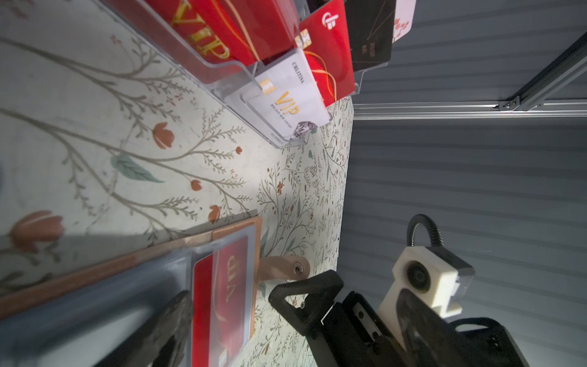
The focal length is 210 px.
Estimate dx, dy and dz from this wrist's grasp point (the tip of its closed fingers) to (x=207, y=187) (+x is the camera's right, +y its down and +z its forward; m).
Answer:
(-0.053, -0.049, 0.036)

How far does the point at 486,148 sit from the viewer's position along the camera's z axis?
602mm

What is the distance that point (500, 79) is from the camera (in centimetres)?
50.7

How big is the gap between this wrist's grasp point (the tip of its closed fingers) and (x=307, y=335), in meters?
0.15

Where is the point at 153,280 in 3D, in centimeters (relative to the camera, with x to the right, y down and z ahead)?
(-6.0, 3.9, 8.8)

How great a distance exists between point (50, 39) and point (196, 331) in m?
0.13

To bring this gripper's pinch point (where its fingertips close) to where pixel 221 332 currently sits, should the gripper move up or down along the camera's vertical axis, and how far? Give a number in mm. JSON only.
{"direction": "down", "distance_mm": 41}

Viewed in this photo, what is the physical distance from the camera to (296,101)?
15.3 cm

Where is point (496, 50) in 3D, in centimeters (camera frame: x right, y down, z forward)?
(42.7, -26.2, 43.3)

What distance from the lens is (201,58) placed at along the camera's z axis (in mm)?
99

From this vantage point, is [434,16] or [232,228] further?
[434,16]

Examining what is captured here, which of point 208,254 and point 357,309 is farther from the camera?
point 357,309

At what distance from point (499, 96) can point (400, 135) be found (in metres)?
0.25

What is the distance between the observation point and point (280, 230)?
0.24 m

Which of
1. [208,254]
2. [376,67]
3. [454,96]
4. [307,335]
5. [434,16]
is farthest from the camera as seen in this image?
[454,96]

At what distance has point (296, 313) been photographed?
0.645ft

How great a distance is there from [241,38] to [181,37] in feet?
0.08

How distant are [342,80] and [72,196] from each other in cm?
17.4

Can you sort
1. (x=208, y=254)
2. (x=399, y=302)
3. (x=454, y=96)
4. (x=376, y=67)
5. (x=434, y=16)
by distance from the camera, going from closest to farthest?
(x=399, y=302) < (x=208, y=254) < (x=376, y=67) < (x=434, y=16) < (x=454, y=96)

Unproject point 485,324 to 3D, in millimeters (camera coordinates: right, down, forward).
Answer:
(185, 126, 198)

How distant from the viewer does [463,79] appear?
1.728 feet

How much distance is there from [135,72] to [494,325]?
0.32 metres

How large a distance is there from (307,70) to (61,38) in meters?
0.11

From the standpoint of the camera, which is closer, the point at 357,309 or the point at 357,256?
the point at 357,309

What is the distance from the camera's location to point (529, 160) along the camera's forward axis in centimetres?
56.5

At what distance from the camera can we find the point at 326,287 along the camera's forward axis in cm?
19.4

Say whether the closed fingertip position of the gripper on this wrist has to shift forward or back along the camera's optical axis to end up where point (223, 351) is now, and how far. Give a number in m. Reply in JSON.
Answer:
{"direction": "forward", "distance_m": 0.048}
